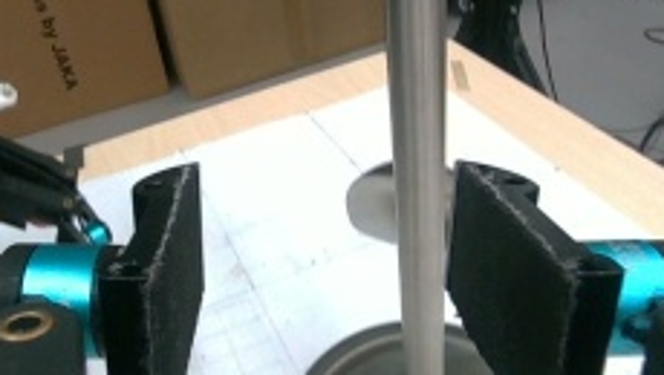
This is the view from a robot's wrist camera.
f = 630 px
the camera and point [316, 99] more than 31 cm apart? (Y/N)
Y.
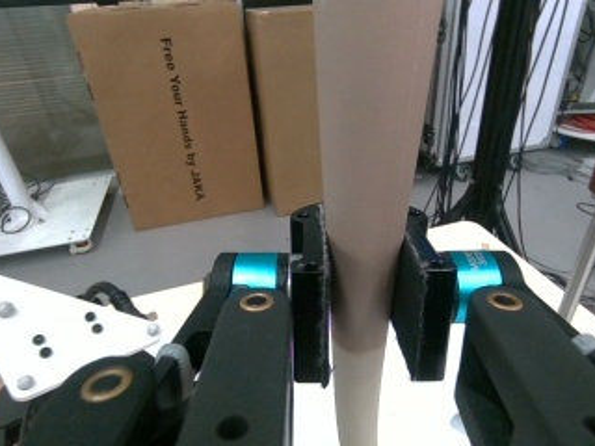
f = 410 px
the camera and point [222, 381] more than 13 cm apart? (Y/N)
N.
